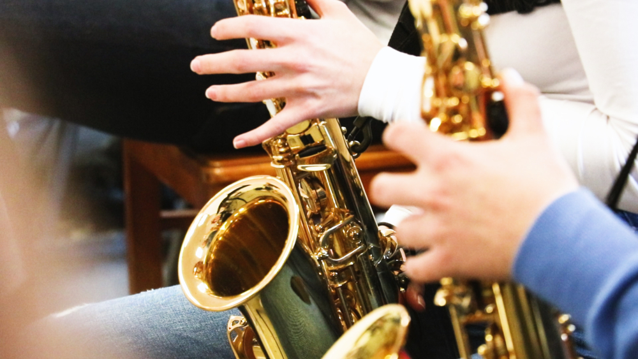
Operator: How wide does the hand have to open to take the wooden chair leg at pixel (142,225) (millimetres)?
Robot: 41 mm.
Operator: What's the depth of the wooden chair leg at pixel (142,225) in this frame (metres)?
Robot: 1.151 m.
